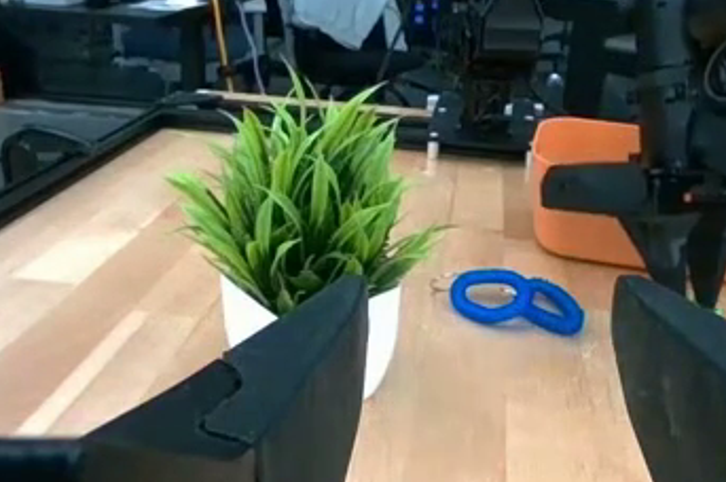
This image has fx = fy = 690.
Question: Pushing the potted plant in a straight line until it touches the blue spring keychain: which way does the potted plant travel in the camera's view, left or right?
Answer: right

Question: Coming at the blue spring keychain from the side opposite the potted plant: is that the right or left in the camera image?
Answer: right

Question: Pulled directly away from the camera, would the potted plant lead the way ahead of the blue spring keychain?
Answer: no

